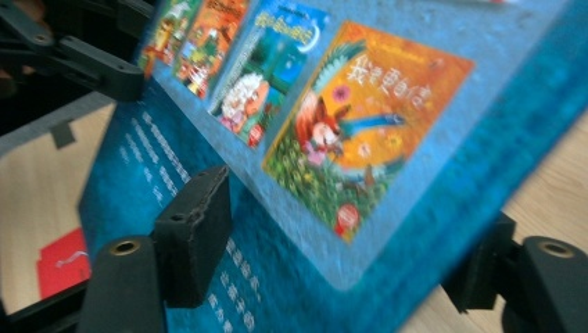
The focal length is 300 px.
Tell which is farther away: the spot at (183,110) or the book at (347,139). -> the spot at (183,110)
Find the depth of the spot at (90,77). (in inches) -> 6.2 inches
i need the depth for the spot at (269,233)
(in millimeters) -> 108 millimeters
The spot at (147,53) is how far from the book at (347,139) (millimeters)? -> 150 millimeters
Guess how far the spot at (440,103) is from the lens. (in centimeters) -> 8.2 centimeters
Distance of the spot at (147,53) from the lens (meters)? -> 0.183 meters
